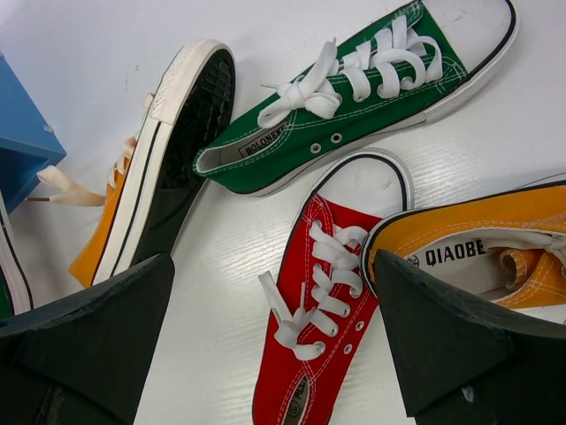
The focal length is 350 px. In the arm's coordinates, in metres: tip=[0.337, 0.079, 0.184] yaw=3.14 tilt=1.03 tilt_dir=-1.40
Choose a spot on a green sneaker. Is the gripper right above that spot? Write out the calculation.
Green sneaker: at (413, 65)
Spot straight below the gripper: (320, 260)
Gap right in the picture ≈ 0.070 m
Gap up in the picture ≈ 0.124 m
Picture right, in the arm's axes = (cos(yaw), sin(yaw)) = (cos(3.14), sin(3.14)) = (-1.000, 0.002)
Picture up, in the arm's axes = (-sin(yaw), cos(yaw)) = (-0.002, -1.000)
Move = gap right × picture right + gap up × picture up = 0.070 × (-1.000, 0.002) + 0.124 × (-0.002, -1.000) = (-0.070, -0.124) m
New position = tip + move = (0.337, 0.079) + (-0.070, -0.124) = (0.267, -0.045) m
Length of the move = √((-0.070)² + (-0.124)²) = 0.142 m
Lined up (within 0.02 m)? 0.142 ≥ 0.02, so no
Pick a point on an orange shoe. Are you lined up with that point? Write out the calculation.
Orange shoe: at (152, 189)
Spot straight below the gripper: (320, 260)
Gap right in the picture ≈ -0.118 m
Gap up in the picture ≈ 0.054 m
Picture right, in the arm's axes = (cos(yaw), sin(yaw)) = (cos(3.14), sin(3.14)) = (-1.000, 0.002)
Picture up, in the arm's axes = (-sin(yaw), cos(yaw)) = (-0.002, -1.000)
Move = gap right × picture right + gap up × picture up = -0.118 × (-1.000, 0.002) + 0.054 × (-0.002, -1.000) = (0.118, -0.054) m
New position = tip + move = (0.337, 0.079) + (0.118, -0.054) = (0.455, 0.025) m
Length of the move = √(0.118² + (-0.054)²) = 0.130 m
Lined up (within 0.02 m)? 0.130 ≥ 0.02, so no
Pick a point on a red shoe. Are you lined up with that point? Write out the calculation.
Red shoe: at (313, 341)
Spot straight below the gripper: (320, 260)
Gap right in the picture ≈ -0.003 m
Gap up in the picture ≈ -0.053 m
Picture right, in the arm's axes = (cos(yaw), sin(yaw)) = (cos(3.14), sin(3.14)) = (-1.000, 0.002)
Picture up, in the arm's axes = (-sin(yaw), cos(yaw)) = (-0.002, -1.000)
Move = gap right × picture right + gap up × picture up = -0.003 × (-1.000, 0.002) + (-0.053) × (-0.002, -1.000) = (0.003, 0.053) m
New position = tip + move = (0.337, 0.079) + (0.003, 0.053) = (0.340, 0.132) m
Length of the move = √(0.003² + 0.053²) = 0.053 m
Lined up (within 0.02 m)? 0.053 ≥ 0.02, so no
